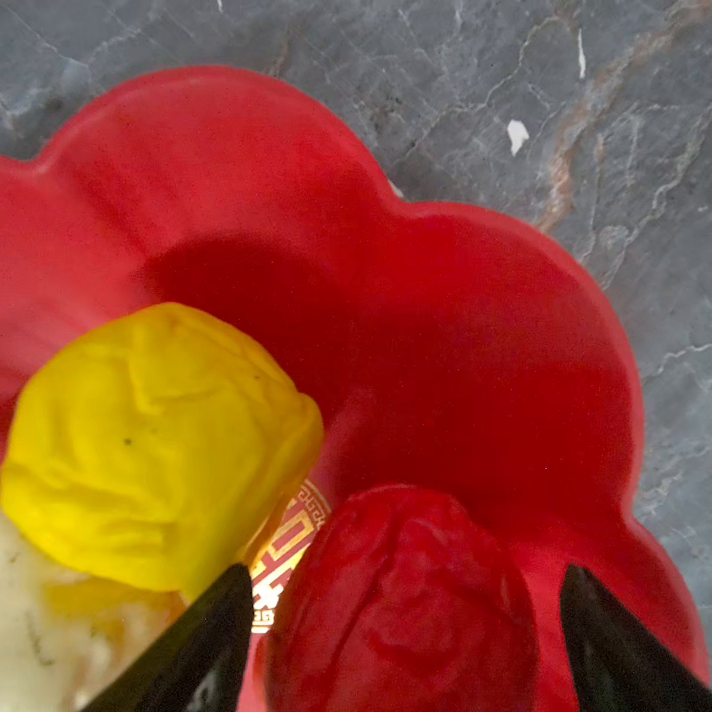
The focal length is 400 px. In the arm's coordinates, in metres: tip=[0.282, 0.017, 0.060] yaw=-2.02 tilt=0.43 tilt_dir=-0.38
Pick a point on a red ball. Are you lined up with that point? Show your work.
Red ball: pixel (406, 629)
Going straight down, the gripper lands at: (405, 583)
Error right in the image: about 0.001 m
Error up in the image: about 0.000 m
Image right, in the arm's axes = (cos(yaw), sin(yaw)) = (cos(-2.02), sin(-2.02)) = (-0.434, -0.901)
Image up, in the arm's axes = (-sin(yaw), cos(yaw)) = (0.901, -0.434)
Move = error right * image right + error up * image up = 0.001 * (-0.434, -0.901) + 0.000 * (0.901, -0.434) = (0.000, -0.001) m
Goal = tip + move = (0.282, 0.017) + (0.000, -0.001) = (0.282, 0.016) m
Distance to move = sqrt(0.000^2 + (-0.001)^2) = 0.001 m
Lined up (within 0.02 m)? 0.001 < 0.02, so yes
